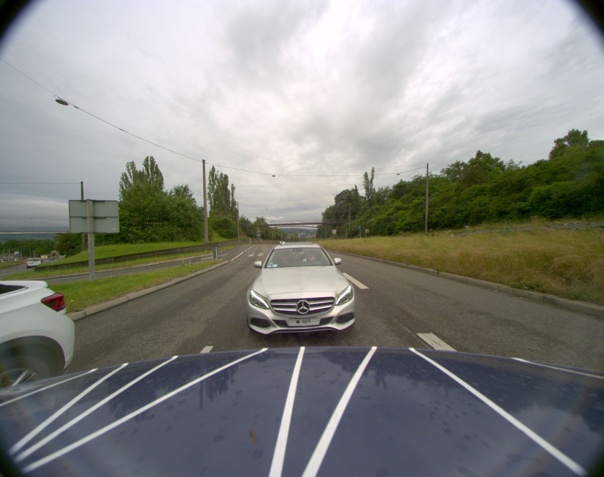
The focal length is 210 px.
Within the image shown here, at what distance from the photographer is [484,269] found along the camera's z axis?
660 cm

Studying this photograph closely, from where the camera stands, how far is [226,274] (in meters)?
10.5

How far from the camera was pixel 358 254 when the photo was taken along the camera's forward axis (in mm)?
17165

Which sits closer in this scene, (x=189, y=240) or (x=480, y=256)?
(x=480, y=256)

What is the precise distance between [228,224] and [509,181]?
48.3 m

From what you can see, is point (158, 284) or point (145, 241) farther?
point (145, 241)

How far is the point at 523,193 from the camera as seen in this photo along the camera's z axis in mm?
22735

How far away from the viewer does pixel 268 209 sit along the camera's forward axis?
59952 millimetres

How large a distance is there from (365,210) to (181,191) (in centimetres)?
5879

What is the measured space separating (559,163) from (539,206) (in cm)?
612

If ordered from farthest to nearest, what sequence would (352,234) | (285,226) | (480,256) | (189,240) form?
1. (285,226)
2. (352,234)
3. (189,240)
4. (480,256)

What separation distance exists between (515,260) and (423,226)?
3312cm

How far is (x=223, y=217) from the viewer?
50.4m

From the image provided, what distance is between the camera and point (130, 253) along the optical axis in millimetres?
19720

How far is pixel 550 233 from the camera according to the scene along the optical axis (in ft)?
23.0

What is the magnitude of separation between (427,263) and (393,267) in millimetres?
1893

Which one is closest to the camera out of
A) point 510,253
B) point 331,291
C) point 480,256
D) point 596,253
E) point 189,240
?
point 331,291

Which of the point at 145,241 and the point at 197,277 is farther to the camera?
the point at 145,241

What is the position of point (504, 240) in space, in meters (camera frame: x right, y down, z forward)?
(7.44, 0.00, 7.83)

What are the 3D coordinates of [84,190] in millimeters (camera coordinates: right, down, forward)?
(-30418, -6946, 29540)

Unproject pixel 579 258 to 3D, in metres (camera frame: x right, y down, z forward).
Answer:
(6.78, 0.42, 5.21)

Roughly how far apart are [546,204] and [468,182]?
1499 centimetres

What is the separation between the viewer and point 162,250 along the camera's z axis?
70.9ft
